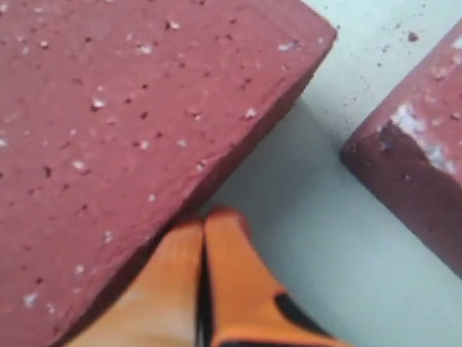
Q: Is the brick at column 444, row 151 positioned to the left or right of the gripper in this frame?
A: right
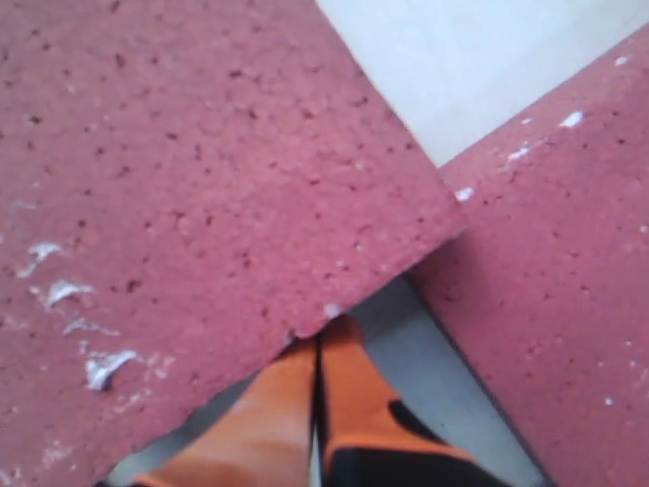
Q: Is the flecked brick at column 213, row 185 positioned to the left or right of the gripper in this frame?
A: left
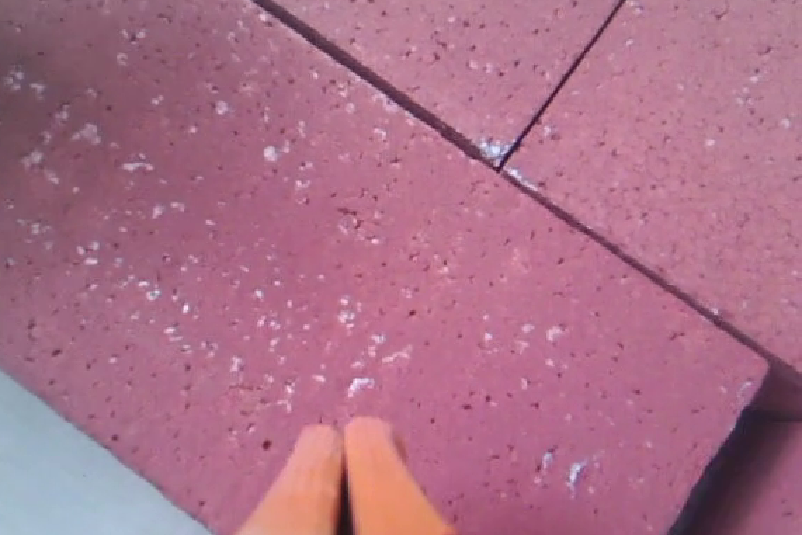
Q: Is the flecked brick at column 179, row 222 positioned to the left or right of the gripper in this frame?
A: left
